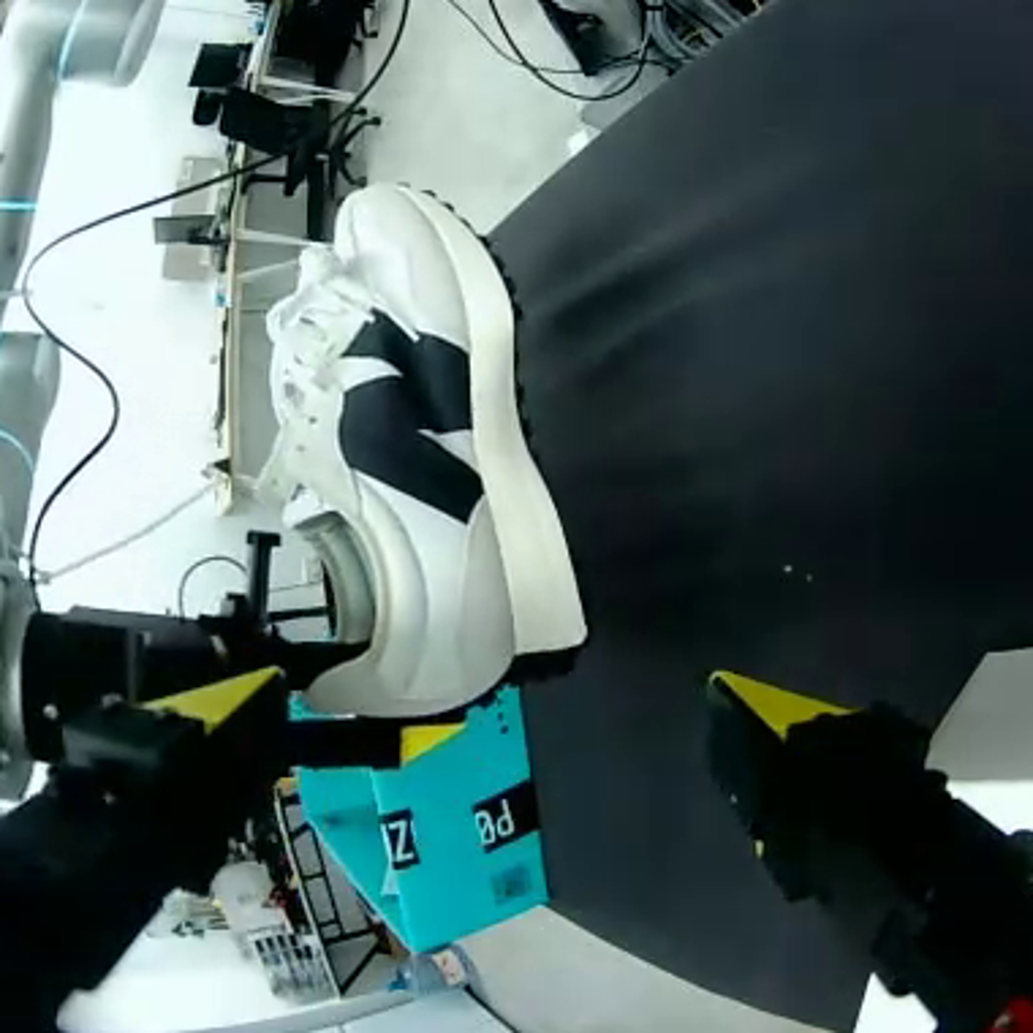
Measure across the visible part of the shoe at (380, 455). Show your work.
Real span ≈ 12.6 cm
Edge pixels: (259, 483), (521, 423)
Span in pixels = √((521 − 259)² + (483 − 423)²) = 269 px
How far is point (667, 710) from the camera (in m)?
0.367
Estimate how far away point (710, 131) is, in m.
0.310
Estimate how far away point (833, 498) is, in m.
0.267
